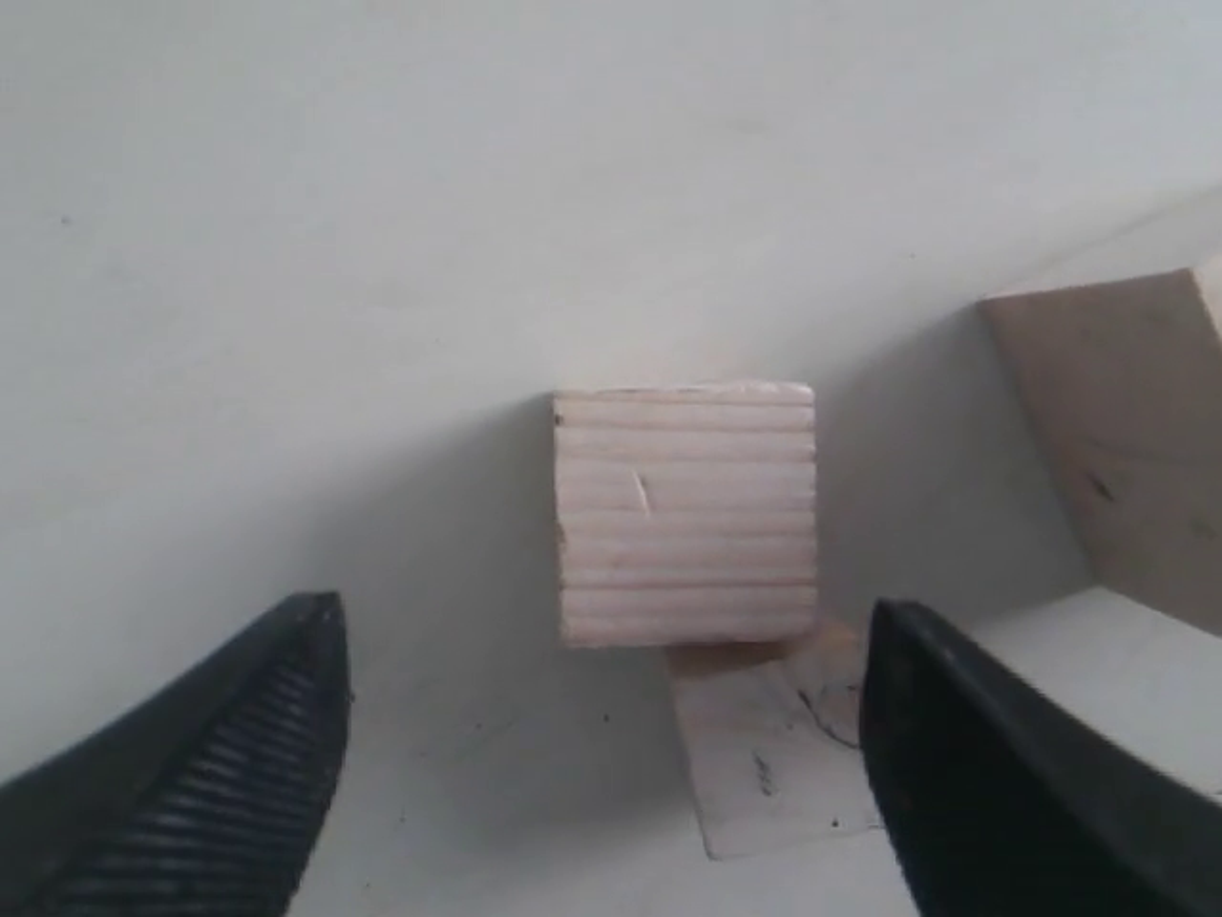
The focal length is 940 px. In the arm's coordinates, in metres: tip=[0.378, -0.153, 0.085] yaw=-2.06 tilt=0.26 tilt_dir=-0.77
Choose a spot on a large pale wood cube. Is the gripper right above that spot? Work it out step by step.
Large pale wood cube: at (684, 486)
Spot straight below the gripper: (593, 550)
Offset right in the image ~ 0.018 m
Offset up in the image ~ 0.012 m
Image right, in the arm's axes = (cos(yaw), sin(yaw)) = (cos(-2.06), sin(-2.06)) = (-0.470, -0.883)
Image up, in the arm's axes = (-sin(yaw), cos(yaw)) = (0.883, -0.470)
Move = offset right * image right + offset up * image up = 0.018 * (-0.470, -0.883) + 0.012 * (0.883, -0.470) = (0.002, -0.022) m
Target = tip + move = (0.378, -0.153) + (0.002, -0.022) = (0.380, -0.175) m
Distance to move = sqrt(0.002**2 + (-0.022)**2) = 0.022 m
Lined up (within 0.02 m)? 0.022 >= 0.02, so no
